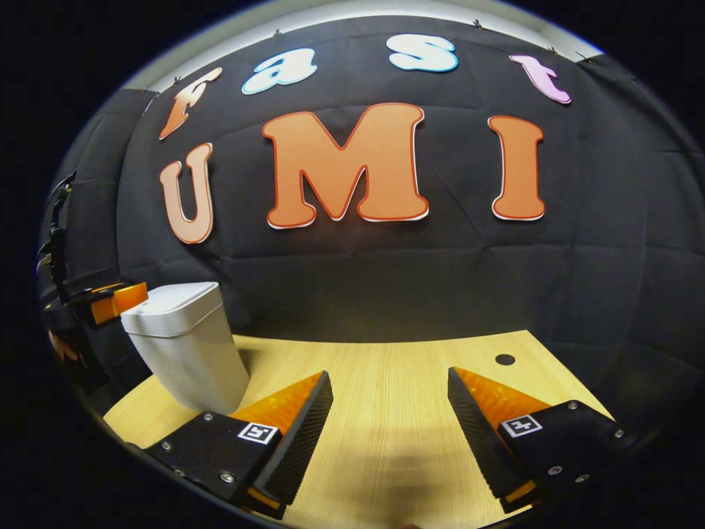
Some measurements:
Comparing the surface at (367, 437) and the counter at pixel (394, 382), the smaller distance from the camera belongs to the surface at (367, 437).
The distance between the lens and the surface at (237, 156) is 50.9 cm.
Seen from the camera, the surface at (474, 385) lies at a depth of 10.1 cm.
